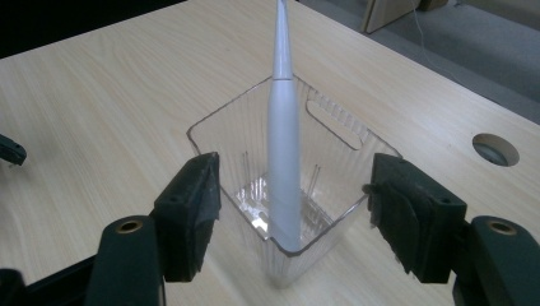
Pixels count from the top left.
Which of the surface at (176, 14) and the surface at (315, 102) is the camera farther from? It's the surface at (176, 14).
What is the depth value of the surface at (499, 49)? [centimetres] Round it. About 144 cm.
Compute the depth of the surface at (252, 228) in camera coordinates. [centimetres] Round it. I'd say 16 cm.
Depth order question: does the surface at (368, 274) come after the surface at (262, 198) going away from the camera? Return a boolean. false
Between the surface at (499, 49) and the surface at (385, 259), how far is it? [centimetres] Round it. They're about 175 cm apart.
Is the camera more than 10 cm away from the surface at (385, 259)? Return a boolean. true
